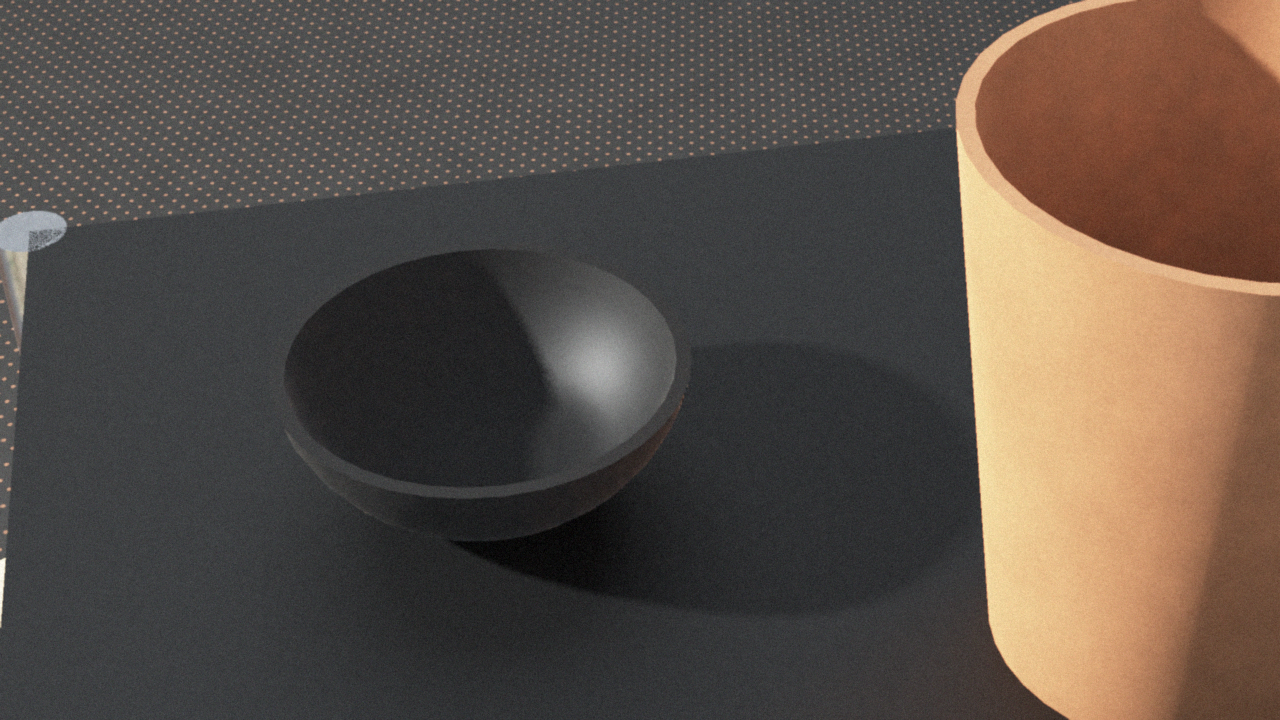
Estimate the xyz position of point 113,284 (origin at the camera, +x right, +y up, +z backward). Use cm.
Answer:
(-11.9, 1.7, -49.1)

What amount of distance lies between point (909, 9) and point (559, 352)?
2.331 meters

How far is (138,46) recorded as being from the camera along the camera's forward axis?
2.671 metres

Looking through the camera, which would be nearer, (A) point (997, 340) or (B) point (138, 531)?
(A) point (997, 340)

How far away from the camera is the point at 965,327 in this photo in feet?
1.552

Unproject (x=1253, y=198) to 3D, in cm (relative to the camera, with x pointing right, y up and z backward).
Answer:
(10.9, 2.9, -38.5)

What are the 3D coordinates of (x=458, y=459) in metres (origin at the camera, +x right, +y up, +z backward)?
(-0.036, -0.020, -0.434)

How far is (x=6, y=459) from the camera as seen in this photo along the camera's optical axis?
80.42 inches

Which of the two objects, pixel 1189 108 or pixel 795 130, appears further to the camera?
pixel 795 130

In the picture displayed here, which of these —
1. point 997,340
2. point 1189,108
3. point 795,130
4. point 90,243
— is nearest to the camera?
point 997,340

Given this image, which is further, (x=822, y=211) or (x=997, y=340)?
(x=822, y=211)

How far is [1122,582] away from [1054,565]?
0.013 meters

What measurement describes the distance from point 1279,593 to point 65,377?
256 mm

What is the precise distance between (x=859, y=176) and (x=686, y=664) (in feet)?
0.553

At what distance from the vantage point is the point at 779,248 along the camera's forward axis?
1.635 feet

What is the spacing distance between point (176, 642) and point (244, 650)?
13mm

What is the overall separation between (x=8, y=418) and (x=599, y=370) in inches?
68.99

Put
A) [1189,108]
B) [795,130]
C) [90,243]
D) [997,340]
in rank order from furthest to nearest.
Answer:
[795,130], [90,243], [1189,108], [997,340]

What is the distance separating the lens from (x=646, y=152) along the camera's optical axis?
2.457 metres

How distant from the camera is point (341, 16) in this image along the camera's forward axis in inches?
107.23

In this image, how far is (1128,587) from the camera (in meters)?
0.350

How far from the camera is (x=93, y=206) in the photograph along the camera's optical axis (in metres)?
2.386

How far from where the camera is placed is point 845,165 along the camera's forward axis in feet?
1.726
